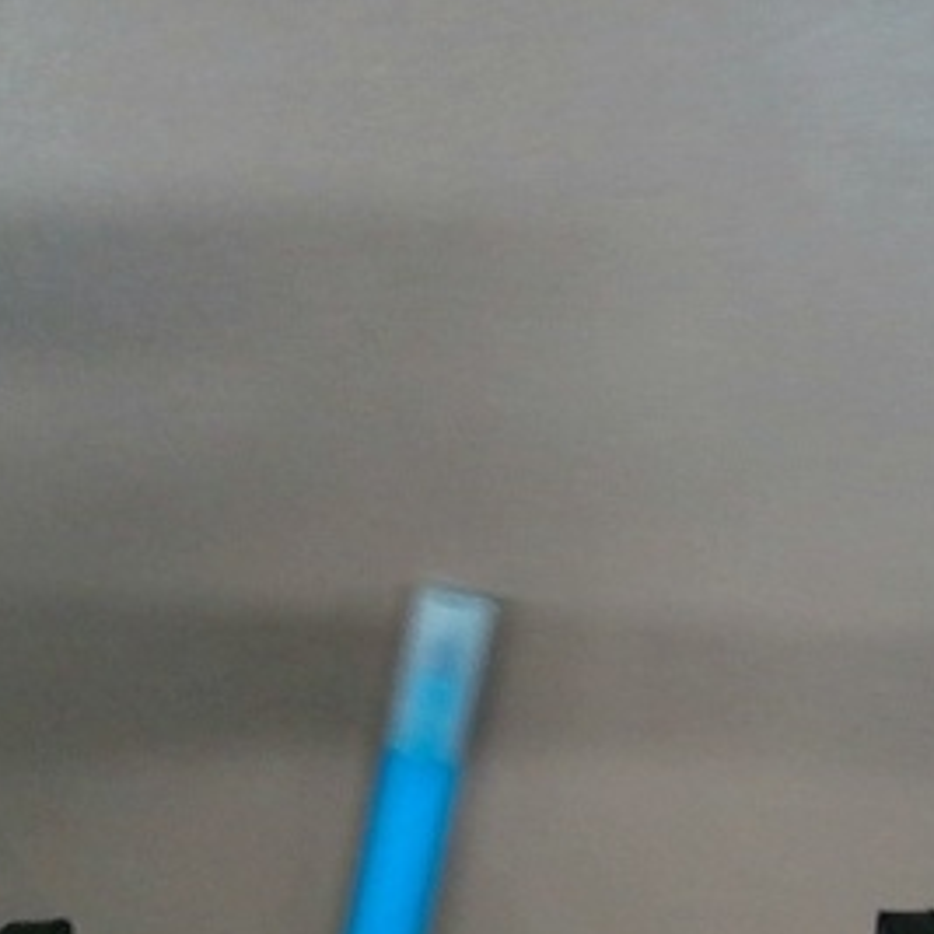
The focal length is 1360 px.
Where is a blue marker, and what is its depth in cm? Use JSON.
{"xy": [400, 928], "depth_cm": 28.6}
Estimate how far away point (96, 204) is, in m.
0.268
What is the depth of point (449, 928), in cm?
30.0
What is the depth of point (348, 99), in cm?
26.2
